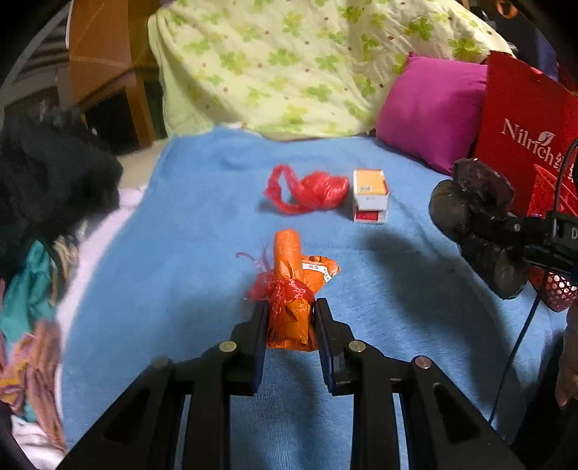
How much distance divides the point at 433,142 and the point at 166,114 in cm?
104.7

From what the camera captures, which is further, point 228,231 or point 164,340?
point 228,231

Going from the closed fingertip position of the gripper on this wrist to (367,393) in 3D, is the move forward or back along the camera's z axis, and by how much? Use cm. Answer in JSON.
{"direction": "back", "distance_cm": 7.6}

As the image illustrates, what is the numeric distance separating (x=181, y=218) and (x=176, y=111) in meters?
0.775

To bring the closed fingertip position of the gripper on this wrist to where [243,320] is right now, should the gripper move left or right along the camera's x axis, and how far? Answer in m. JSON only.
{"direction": "left", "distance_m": 0.043}

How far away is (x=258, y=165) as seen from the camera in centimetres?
50.4

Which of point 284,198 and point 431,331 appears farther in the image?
point 284,198

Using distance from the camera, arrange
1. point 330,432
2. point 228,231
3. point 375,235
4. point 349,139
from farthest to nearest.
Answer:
point 349,139 > point 228,231 > point 375,235 > point 330,432

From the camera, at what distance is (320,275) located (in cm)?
14.7

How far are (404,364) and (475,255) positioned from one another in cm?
13.3

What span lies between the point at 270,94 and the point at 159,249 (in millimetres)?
747

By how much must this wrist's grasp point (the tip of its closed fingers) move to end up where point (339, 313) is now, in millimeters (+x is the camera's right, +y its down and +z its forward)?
(49, 28, 68)

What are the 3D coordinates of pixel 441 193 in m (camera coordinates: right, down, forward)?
(0.134, -0.047, 0.155)

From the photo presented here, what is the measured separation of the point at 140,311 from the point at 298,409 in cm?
20.7

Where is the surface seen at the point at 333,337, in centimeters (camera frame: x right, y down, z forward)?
(1.9, 3.8, 8.6)

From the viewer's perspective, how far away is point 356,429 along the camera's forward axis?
4.6cm

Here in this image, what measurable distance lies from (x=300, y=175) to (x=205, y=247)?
247 millimetres

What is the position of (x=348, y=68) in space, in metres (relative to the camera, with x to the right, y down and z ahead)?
(0.259, -0.760, 0.687)

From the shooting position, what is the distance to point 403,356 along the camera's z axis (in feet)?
0.507

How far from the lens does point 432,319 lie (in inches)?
6.81

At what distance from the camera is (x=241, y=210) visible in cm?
35.7

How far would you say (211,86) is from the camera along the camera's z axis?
639mm

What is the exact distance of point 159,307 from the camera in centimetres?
22.0

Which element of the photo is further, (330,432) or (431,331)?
(431,331)

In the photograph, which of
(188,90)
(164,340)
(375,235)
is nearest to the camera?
(164,340)

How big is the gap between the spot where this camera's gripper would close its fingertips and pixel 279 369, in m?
0.076

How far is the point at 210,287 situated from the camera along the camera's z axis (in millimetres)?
241
